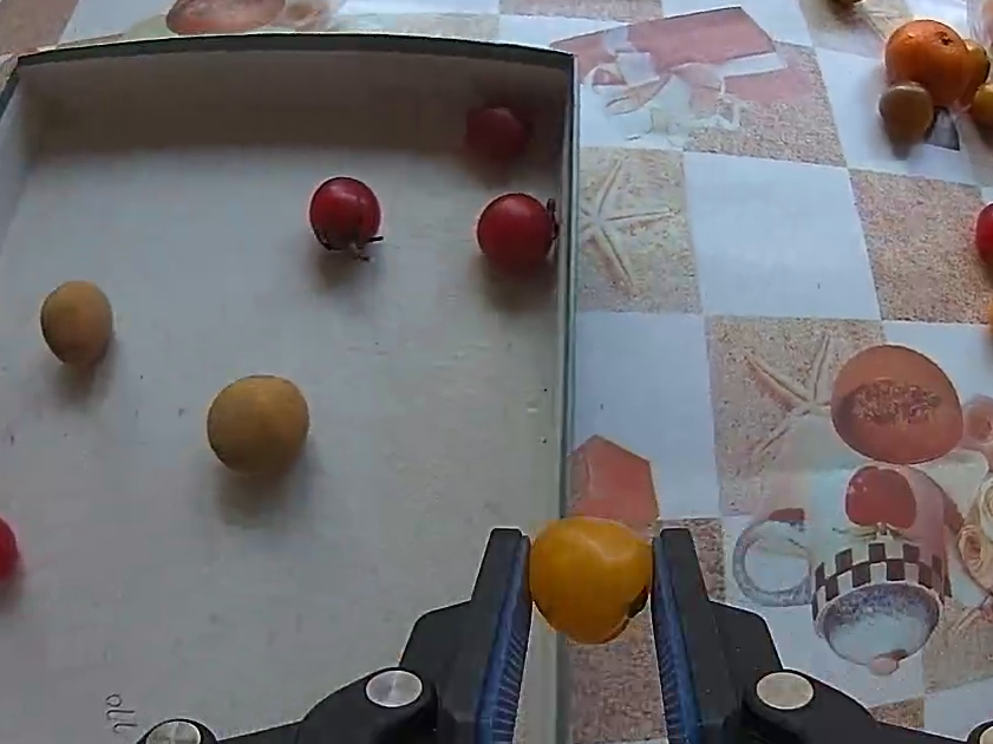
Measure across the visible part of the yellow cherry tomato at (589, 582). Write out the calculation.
Physical size: about 2.1 cm
Edge pixels: (589, 517), (589, 643)
Size in pixels = 643 - 517 = 126 px
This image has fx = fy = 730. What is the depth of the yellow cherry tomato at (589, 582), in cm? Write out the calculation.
Depth = focal length * physical size / size in pixels = 730 * 2.1 / 126 = 12.2 cm
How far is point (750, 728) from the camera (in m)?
0.075
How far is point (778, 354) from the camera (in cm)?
23.0
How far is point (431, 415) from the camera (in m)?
0.203
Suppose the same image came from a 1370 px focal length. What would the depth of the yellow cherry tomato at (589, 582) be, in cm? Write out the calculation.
Depth = focal length * physical size / size in pixels = 1370 * 2.1 / 126 = 22.8 cm
